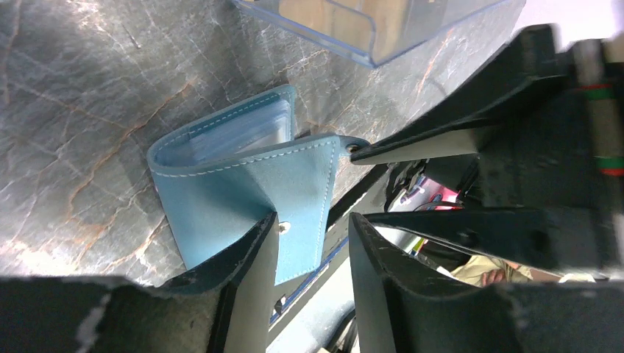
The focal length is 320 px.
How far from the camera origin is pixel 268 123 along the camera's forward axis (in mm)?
153

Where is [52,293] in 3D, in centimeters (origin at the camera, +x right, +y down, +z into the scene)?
(-2.7, 1.2, 3.2)

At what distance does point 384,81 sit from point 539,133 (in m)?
0.14

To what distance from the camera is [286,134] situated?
0.541ft

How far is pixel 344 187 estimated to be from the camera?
0.29 metres

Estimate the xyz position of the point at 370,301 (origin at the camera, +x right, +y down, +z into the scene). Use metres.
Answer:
(0.014, 0.032, 0.083)

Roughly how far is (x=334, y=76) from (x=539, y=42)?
10.6 centimetres

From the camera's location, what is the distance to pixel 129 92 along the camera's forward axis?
0.10 m

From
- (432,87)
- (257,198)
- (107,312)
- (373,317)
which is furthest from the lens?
(432,87)

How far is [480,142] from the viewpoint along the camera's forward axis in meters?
0.17

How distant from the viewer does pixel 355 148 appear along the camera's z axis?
204 mm

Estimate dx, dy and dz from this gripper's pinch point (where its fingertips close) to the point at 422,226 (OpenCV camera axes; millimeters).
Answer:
(54, 5, 8)

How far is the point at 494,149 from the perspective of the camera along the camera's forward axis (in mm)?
165

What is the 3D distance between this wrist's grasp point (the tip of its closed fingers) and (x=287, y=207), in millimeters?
13

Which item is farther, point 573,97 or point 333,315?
point 333,315

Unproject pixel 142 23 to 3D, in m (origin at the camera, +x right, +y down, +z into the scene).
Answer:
(-0.053, -0.047, 0.096)

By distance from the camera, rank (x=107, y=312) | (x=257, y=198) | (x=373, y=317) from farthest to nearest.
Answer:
(x=257, y=198)
(x=373, y=317)
(x=107, y=312)

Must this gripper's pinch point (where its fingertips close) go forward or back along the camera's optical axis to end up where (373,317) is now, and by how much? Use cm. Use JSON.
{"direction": "back", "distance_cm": 7.1}

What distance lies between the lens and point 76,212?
110 millimetres

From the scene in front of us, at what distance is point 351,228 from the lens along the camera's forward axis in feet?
0.42

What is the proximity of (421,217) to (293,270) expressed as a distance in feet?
0.27

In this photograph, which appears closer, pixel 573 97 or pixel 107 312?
pixel 107 312

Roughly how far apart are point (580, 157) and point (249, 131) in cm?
12.7

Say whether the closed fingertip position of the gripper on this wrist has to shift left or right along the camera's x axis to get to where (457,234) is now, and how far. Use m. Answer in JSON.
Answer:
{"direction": "right", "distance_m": 0.064}

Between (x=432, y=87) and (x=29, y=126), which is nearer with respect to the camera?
(x=29, y=126)

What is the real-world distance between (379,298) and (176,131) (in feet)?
0.32

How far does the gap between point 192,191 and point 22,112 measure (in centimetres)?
5.5
